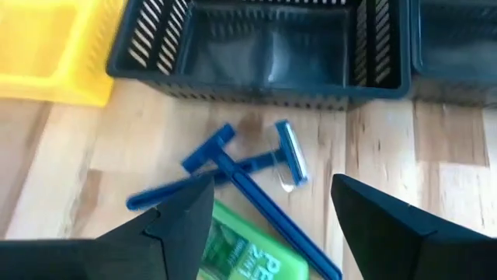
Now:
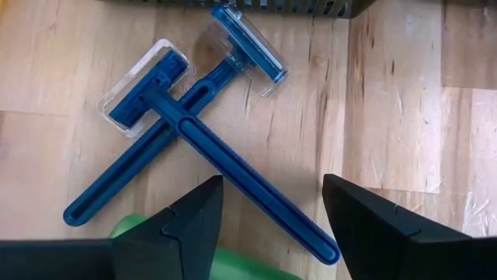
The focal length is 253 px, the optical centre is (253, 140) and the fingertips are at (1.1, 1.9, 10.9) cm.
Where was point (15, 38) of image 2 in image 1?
[115, 121]
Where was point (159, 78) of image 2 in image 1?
[217, 140]
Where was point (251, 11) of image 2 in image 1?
[277, 106]
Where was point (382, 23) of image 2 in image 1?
[370, 114]
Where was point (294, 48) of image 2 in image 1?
[307, 131]
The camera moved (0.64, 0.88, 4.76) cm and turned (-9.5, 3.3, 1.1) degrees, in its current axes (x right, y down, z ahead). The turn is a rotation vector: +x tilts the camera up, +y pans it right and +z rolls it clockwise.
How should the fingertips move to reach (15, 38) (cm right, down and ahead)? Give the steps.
Same point in image 1: (115, 121)
Lens distortion: small
With the camera's turn undone = (115, 121) rotated by (9.5, -3.3, -1.1) degrees = (91, 79)
Disparity in x = 91 - 15 = 76 px
Pixels from centre = 91 - 253 = -162 px
Depth = (focal length · move right - pixels from centre · move ahead) / disparity = (253 · 0.64 - (-162) · 4.76) / 76 = (161.92 - (-771.12)) / 76 = 933.04 / 76 = 12.3 cm
Right of the camera = (x - centre x) · depth / focal length = (15 - 253) · 12.3 / 253 = -11.6 cm
Down from the camera = (y - centre y) · depth / focal length = (38 - 140) · 12.3 / 253 = -5.0 cm
Offset = (right, down, depth) - fingertips = (-11.6, -5.0, 12.3) - (1.1, 1.9, 10.9) = (-12.7, -6.9, 1.4) cm
Between the fingers? no
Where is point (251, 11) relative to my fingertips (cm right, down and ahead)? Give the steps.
Same point in image 1: (277, 106)
Lens distortion: small
With the camera's turn undone = (277, 106) rotated by (9.5, -3.3, -1.1) degrees = (262, 62)
Disparity in y = 62 - 11 = 51 px
Pixels from centre = 62 - 140 = -78 px
Depth = (focal length · move down - pixels from centre · move ahead) / disparity = (253 · 0.88 - (-78) · 4.76) / 51 = (222.64 - (-371.28)) / 51 = 593.92 / 51 = 11.6 cm
Right of the camera = (x - centre x) · depth / focal length = (251 - 253) · 11.6 / 253 = -0.1 cm
Down from the camera = (y - centre y) · depth / focal length = (11 - 140) · 11.6 / 253 = -5.9 cm
Offset = (right, down, depth) - fingertips = (-0.1, -5.9, 11.6) - (1.1, 1.9, 10.9) = (-1.2, -7.8, 0.7) cm
Between the fingers? no
